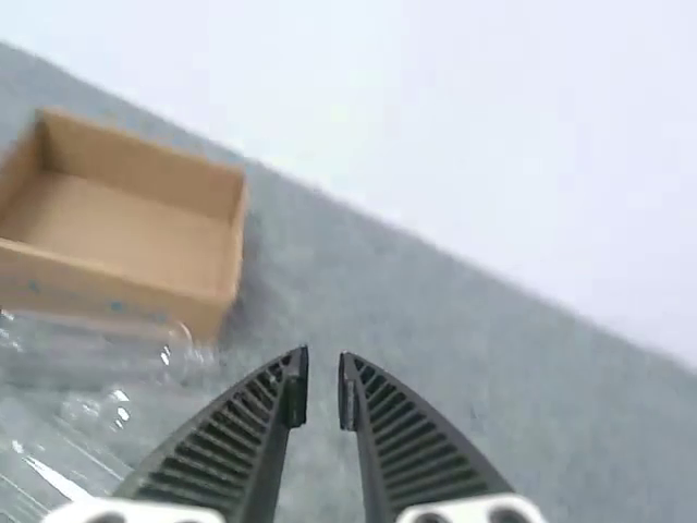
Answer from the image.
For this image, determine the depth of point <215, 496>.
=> About 80 millimeters.
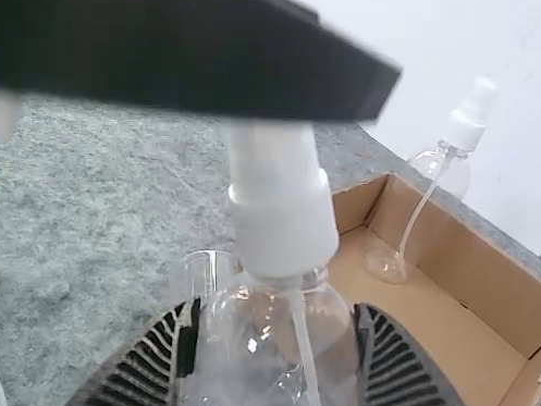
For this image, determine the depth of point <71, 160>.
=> About 374 millimeters.
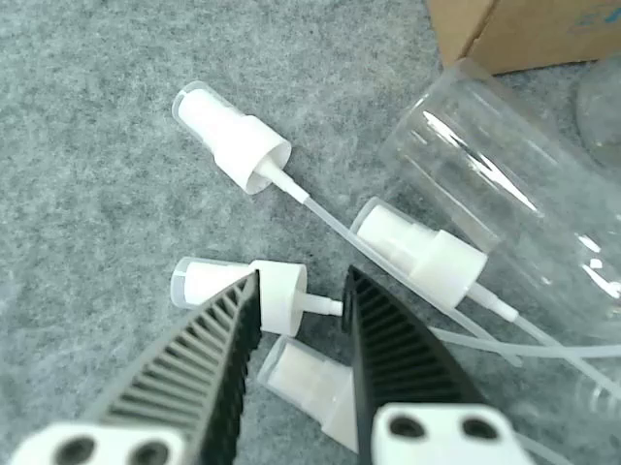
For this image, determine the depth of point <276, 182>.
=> About 166 millimeters.
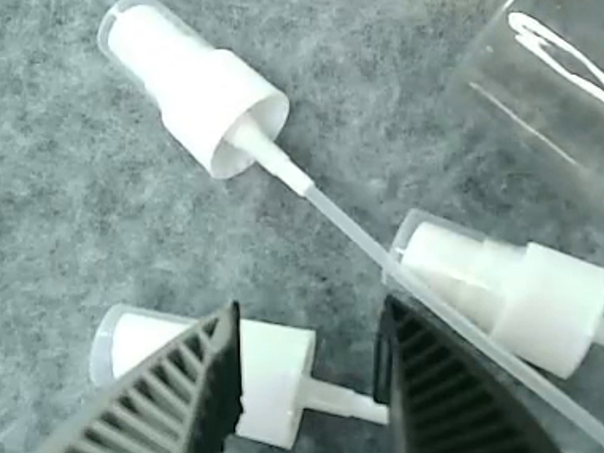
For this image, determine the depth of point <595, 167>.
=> About 153 millimeters.
